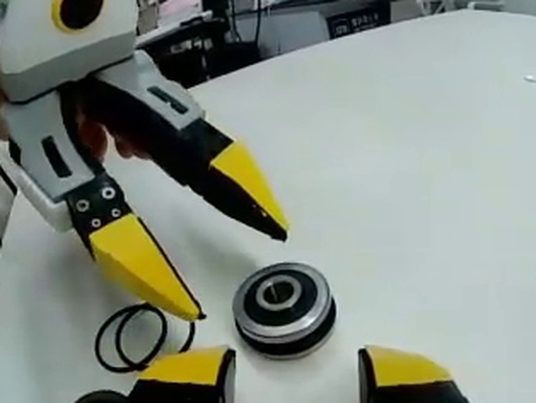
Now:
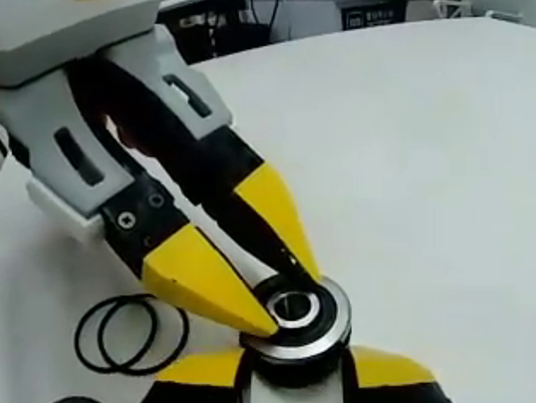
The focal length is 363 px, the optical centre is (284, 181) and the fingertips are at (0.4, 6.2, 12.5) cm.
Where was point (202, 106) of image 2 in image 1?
[180, 106]
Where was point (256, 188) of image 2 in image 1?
[228, 162]
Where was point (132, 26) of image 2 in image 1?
[115, 54]
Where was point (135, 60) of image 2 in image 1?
[122, 78]
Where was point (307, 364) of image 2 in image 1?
[293, 340]
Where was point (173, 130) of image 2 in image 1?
[159, 126]
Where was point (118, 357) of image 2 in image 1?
[134, 357]
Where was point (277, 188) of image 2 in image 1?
[247, 161]
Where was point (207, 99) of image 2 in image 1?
[184, 101]
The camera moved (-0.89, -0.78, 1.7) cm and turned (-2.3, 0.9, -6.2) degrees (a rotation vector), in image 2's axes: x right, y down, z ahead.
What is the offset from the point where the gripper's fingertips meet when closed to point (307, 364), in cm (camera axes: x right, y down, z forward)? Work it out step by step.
In image 1: (293, 340)
Lens distortion: too large to triangulate
Estimated depth ≈ 11.3 cm
Right of the camera ≈ 0.8 cm
Down from the camera ≈ 6.3 cm
From the fingertips = (right, down, depth) - fingertips = (0.8, 6.3, 11.3) - (0.4, 6.2, 12.5) = (0.4, 0.1, -1.2) cm
Between the fingers? yes
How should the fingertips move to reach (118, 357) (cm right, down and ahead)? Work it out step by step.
In image 1: (134, 357)
Lens distortion: too large to triangulate
Estimated depth ≈ 13.2 cm
Right of the camera ≈ -7.2 cm
Down from the camera ≈ 7.7 cm
From the fingertips = (right, down, depth) - fingertips = (-7.2, 7.7, 13.2) - (0.4, 6.2, 12.5) = (-7.6, 1.5, 0.7) cm
Between the fingers? no
